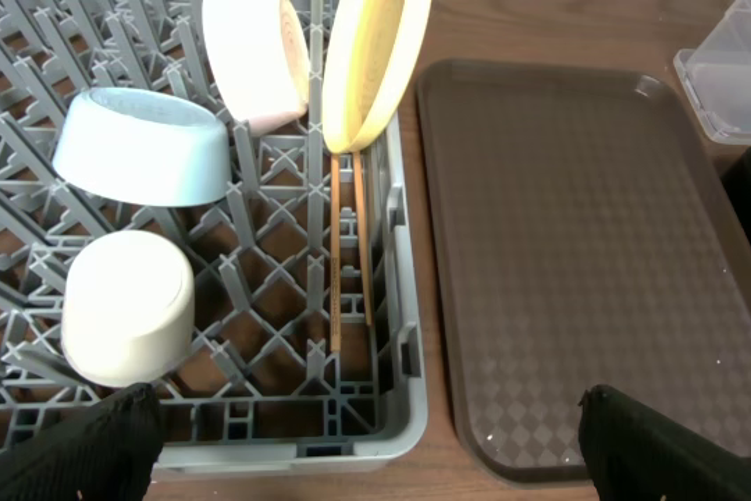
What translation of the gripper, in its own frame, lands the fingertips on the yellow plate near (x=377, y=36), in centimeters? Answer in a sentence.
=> Move 0.7 centimeters to the right, 6.8 centimeters up and 25.7 centimeters forward.
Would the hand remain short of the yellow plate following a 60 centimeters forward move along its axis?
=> no
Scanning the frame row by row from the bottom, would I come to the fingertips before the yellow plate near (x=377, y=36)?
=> Yes.
